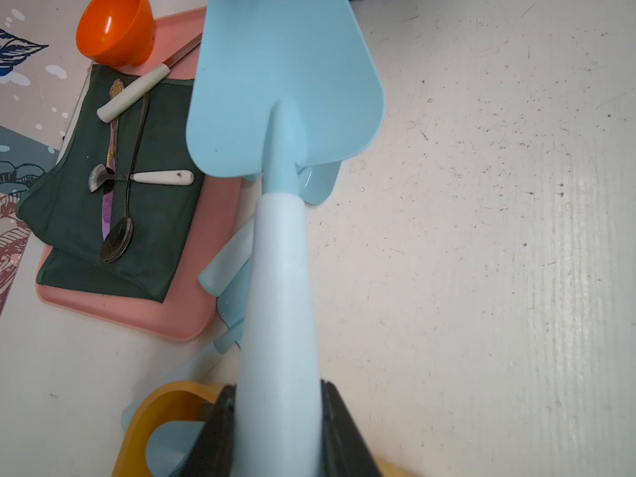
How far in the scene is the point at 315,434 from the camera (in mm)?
72

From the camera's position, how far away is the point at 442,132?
0.266m

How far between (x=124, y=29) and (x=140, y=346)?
39.5 centimetres

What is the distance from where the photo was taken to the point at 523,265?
9.13 inches

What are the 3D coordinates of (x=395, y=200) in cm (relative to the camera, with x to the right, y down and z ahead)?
(6.4, -3.1, 26.2)

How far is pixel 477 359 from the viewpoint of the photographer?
8.87 inches

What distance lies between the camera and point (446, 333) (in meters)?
0.233

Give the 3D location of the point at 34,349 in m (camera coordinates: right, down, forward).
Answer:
(-0.351, 0.129, 0.325)

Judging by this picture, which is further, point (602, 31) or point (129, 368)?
point (129, 368)

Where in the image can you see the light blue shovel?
[287,85]

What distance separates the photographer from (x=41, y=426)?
298 millimetres

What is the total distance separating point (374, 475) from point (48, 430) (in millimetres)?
415

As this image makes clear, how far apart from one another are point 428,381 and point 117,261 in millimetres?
319

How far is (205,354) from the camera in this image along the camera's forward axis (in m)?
0.259

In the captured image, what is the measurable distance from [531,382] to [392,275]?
0.105 m

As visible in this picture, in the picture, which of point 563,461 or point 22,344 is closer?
point 563,461

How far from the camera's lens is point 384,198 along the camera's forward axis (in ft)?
0.868

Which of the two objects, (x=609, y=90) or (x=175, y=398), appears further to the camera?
(x=609, y=90)
